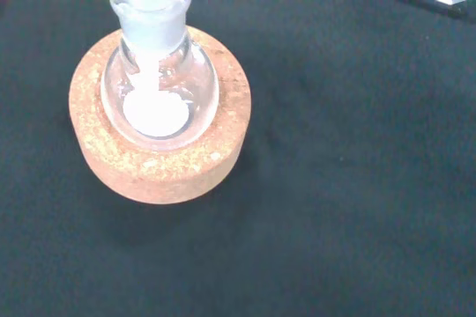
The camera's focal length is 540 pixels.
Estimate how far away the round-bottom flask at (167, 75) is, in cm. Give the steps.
True span ≈ 4.8 cm
Endpoints: (102, 75), (216, 75)
Apparent span = 216 − 102 = 114 px
Depth = focal length × true span / apparent span = 540 × 4.8 / 114 = 22.7 cm
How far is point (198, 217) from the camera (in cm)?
24.7
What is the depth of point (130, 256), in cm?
23.8
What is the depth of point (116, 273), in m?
0.23
